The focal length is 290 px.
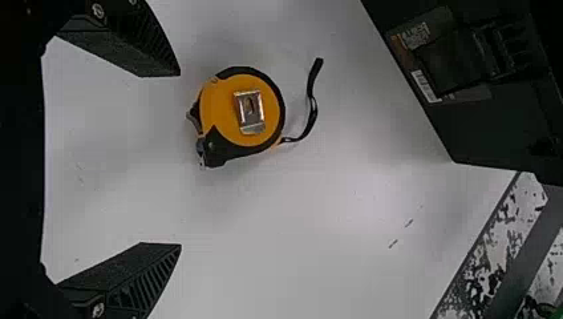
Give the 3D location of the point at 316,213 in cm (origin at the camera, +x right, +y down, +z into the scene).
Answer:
(3.4, 6.0, 31.6)

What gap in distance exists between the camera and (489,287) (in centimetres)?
180.5

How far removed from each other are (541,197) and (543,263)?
1.657 ft

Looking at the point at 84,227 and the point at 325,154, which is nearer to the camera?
the point at 84,227

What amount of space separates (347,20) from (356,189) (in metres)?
0.19

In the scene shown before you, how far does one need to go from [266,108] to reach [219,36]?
0.270ft

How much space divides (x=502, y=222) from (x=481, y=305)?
53.2 cm

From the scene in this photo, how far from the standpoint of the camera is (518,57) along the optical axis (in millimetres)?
243

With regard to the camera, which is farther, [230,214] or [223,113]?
[230,214]

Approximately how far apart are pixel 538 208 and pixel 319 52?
8.151 feet

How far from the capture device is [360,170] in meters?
0.34

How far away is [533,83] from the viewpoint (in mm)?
246

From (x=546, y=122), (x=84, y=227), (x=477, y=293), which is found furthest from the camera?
(x=477, y=293)

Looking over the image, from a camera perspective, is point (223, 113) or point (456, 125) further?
point (456, 125)

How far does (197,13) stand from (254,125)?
112 millimetres

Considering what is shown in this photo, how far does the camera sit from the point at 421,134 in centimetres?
38.1

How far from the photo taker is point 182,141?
0.822ft

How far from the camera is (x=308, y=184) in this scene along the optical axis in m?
0.31

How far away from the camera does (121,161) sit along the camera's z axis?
0.756ft

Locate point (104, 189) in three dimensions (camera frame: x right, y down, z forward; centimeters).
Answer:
(-14.4, 2.5, 22.6)

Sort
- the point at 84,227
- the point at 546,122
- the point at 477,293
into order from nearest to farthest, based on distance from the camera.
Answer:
1. the point at 84,227
2. the point at 546,122
3. the point at 477,293

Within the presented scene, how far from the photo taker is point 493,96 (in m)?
0.29

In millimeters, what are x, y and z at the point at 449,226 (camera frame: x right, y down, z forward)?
(238, 100, 417)
